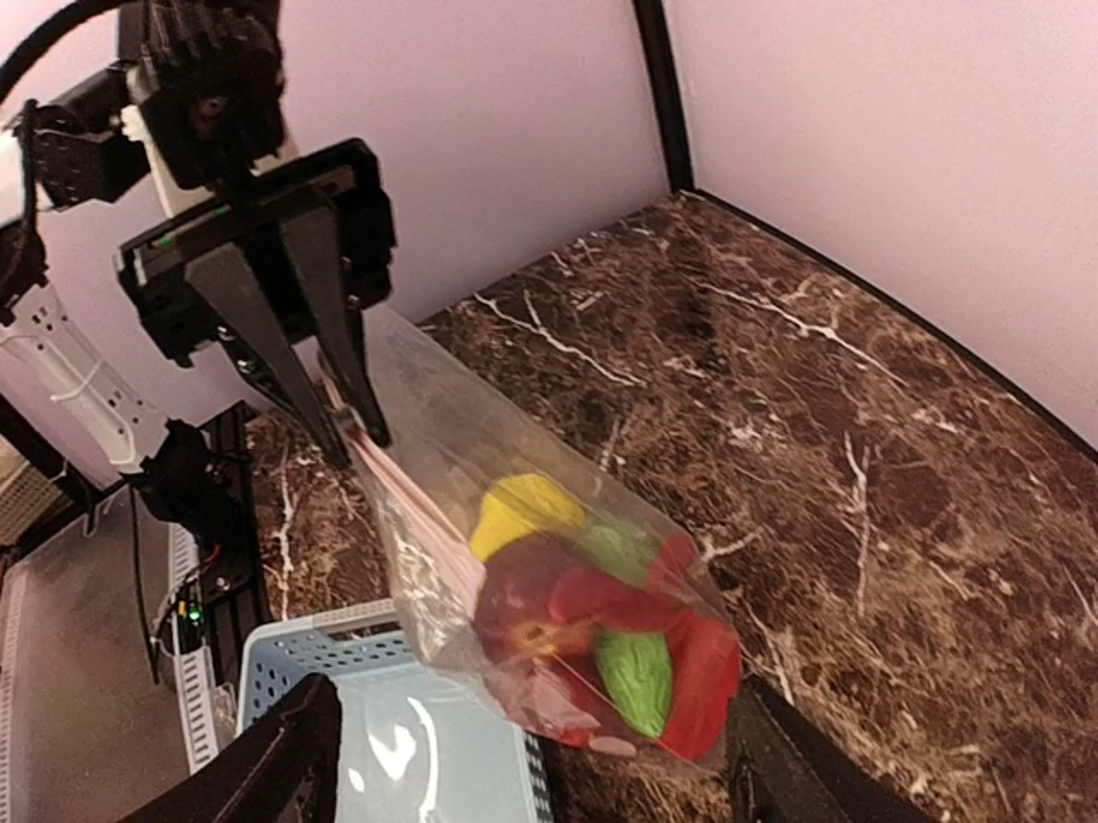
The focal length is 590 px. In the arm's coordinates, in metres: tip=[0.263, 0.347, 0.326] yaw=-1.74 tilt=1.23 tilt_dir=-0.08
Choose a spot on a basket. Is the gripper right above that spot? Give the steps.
Basket: pixel (424, 753)
Going straight down, the gripper lands at: (658, 820)
Offset right in the image ≈ -0.165 m
Offset up in the image ≈ 0.056 m
Image right, in the arm's axes = (cos(yaw), sin(yaw)) = (cos(-1.74), sin(-1.74)) = (-0.168, -0.986)
Image up, in the arm's axes = (-sin(yaw), cos(yaw)) = (0.986, -0.168)
Move = offset right × image right + offset up × image up = -0.165 × (-0.168, -0.986) + 0.056 × (0.986, -0.168) = (0.083, 0.153) m
Goal = tip + move = (0.263, 0.347) + (0.083, 0.153) = (0.346, 0.500) m
Length of the move = √(0.083² + 0.153²) = 0.174 m
Lined up (within 0.02 m)? 0.174 ≥ 0.02, so no
